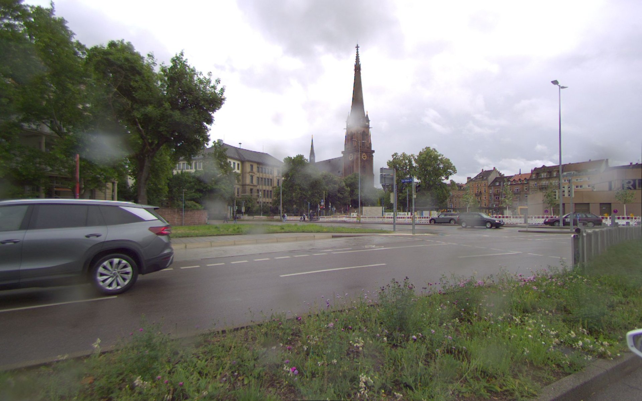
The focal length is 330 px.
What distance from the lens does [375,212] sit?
6299cm

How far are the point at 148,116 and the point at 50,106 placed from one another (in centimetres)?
1936

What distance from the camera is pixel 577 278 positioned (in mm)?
5827

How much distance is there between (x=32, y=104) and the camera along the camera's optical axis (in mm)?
31118

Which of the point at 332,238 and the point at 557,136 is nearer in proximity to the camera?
the point at 332,238

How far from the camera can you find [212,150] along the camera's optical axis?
212ft

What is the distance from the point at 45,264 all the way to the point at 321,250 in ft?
24.6

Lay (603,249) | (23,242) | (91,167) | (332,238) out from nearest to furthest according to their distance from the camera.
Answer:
1. (23,242)
2. (603,249)
3. (332,238)
4. (91,167)

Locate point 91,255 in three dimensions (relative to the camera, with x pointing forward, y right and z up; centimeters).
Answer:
(559, -393, -85)

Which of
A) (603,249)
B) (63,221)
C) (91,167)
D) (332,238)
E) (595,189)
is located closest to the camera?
(63,221)

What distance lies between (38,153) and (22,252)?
35821mm

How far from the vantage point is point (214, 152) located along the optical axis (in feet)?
214

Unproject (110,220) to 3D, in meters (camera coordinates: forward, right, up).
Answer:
(5.91, -3.82, -0.30)

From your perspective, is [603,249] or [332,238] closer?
[603,249]

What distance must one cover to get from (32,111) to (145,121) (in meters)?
24.2

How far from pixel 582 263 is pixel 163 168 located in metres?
36.9

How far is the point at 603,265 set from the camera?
6.62 m

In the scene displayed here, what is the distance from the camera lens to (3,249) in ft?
16.4

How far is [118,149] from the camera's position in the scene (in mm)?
30097

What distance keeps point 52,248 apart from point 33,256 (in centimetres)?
26

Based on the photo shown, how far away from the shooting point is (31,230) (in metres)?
5.19

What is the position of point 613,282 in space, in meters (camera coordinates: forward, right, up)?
(5.61, 4.94, -1.30)

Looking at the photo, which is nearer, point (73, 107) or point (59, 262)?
point (59, 262)
